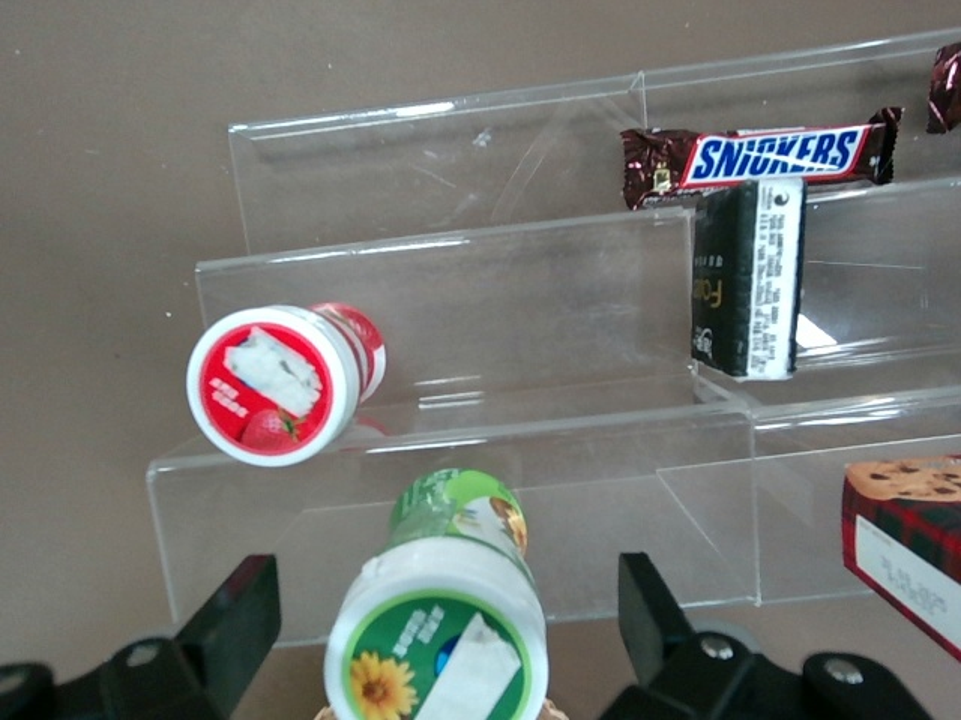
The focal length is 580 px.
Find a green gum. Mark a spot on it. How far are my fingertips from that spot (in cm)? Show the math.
Where the fingertips would meet: at (451, 559), depth ≈ 15.5 cm
Green gum: at (437, 630), depth ≈ 13.6 cm
Ahead = object depth − fingertip depth = 13.6 − 15.5 = -1.9 cm
Right of the fingertips ≈ -0.2 cm
Down from the fingertips ≈ 1.0 cm
Straight-line distance = √(ahead² + right² + down²) = √((-1.9)² + (-0.2)² + 1.0²) = 2.2 cm
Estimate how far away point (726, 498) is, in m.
0.224
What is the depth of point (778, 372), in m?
0.221
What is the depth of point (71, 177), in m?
0.353
